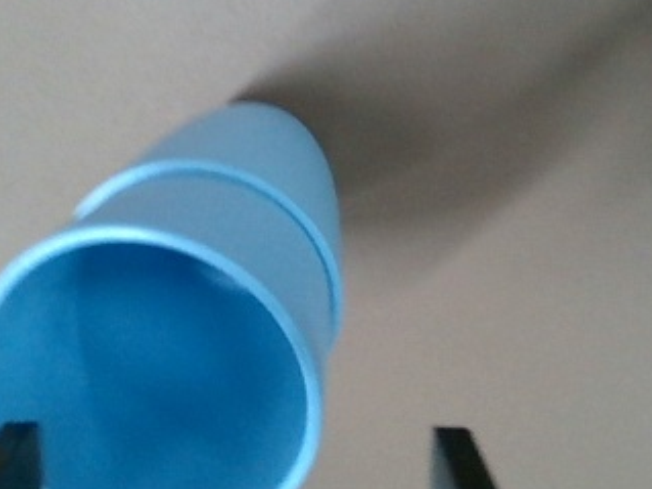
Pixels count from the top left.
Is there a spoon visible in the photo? No, there is no spoon visible in the photo.
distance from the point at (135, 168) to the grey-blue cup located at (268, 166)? Approximately 3.6 cm.
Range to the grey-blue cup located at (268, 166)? Approximately 20.8 cm.
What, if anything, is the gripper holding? Nothing.
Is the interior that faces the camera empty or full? The interior that faces the camera is empty.
